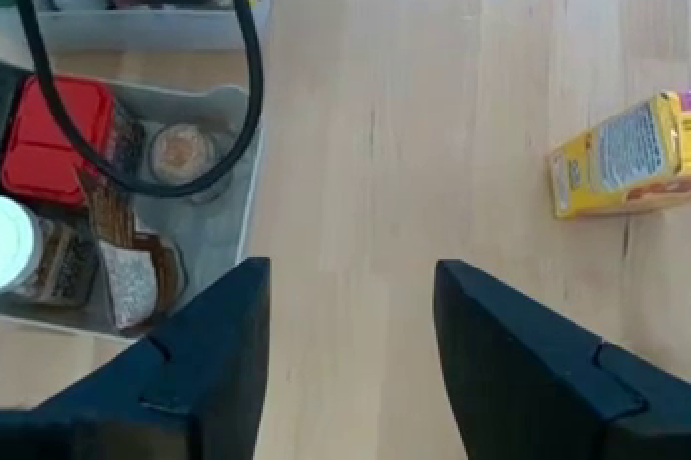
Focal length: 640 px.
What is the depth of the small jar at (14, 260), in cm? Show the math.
Physical span ≈ 4.1 cm
Endpoints: (9, 295), (23, 205)
Span in pixels = √((23 − 9)² + (295 − 205)²) = 91 px
Depth = focal length × physical span ÷ span in pixels = 640 × 4.1 ÷ 91 = 28.8 cm
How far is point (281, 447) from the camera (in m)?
0.37
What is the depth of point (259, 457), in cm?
37.1
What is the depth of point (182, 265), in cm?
38.7
